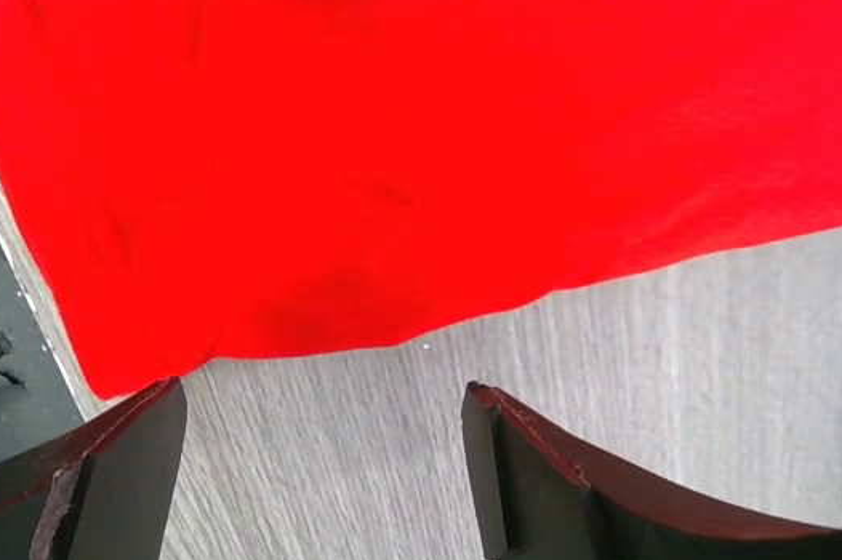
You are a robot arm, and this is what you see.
Operator: In order to align with the red cloth located at (264, 148), should the arm translate left or right?
Robot: I'm going with left.
Operator: Distance from the jaw tips to the red cloth located at (264, 148) along the approach axis in cm?
Robot: 6.1 cm more.
